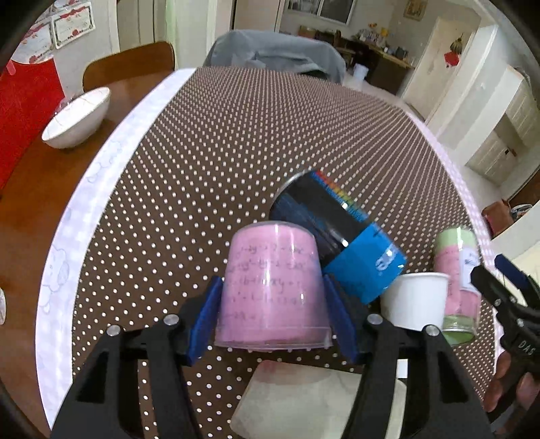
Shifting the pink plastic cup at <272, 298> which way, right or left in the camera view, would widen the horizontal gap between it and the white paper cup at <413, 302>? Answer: left
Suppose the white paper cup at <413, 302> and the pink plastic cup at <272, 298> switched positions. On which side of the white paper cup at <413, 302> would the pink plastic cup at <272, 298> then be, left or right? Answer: right
